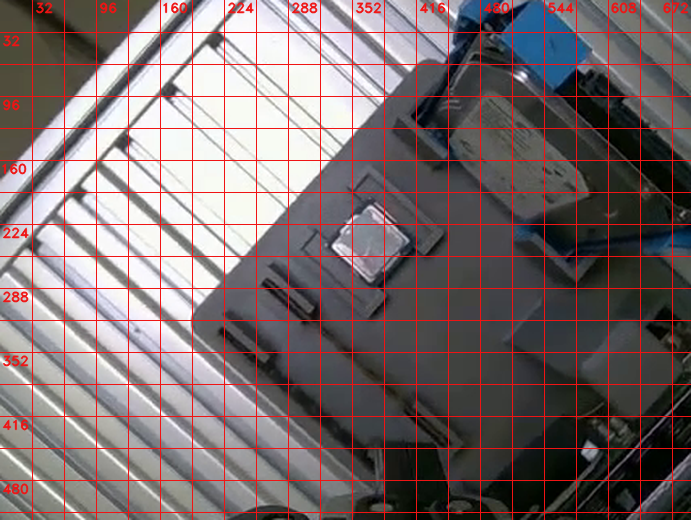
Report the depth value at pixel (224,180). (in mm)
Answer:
I'd say 371 millimetres.
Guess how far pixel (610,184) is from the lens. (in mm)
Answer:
Depth: 233 millimetres.
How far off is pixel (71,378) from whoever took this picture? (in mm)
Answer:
That's 373 millimetres.
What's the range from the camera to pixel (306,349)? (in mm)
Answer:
It's about 362 millimetres away.
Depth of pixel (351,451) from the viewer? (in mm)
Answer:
Estimated at 361 millimetres.
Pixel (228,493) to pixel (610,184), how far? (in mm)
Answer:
Somewhere around 272 millimetres.
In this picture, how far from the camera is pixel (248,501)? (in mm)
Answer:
372 millimetres or so.
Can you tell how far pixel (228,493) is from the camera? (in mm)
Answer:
372 millimetres from the camera.
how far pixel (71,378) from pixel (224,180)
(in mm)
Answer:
My estimate is 146 millimetres.
